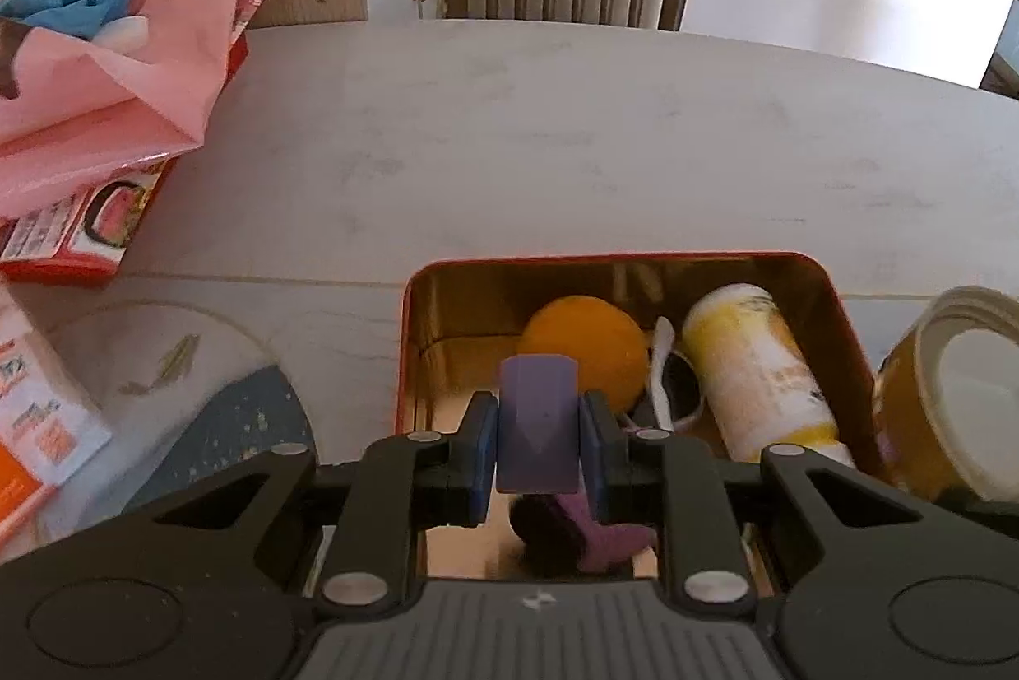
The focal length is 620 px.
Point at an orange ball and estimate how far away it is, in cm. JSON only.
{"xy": [585, 329], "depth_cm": 23.2}
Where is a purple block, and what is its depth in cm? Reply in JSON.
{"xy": [540, 385], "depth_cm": 14.9}
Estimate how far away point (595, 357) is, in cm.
22.8
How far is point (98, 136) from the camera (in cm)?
20.8
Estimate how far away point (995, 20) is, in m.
1.081
